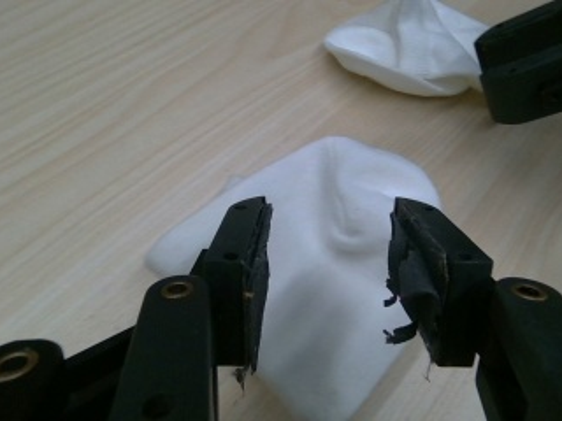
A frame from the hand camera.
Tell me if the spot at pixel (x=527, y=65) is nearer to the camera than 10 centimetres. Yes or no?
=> no
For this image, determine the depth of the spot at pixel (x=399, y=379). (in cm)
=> Around 13.2 centimetres.
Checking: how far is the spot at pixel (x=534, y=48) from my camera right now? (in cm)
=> The depth is 15.1 centimetres.
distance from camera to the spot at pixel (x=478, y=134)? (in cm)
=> It's 19.5 centimetres away.
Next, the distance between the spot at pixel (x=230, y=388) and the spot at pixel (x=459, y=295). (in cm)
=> About 8.8 centimetres, straight-line.
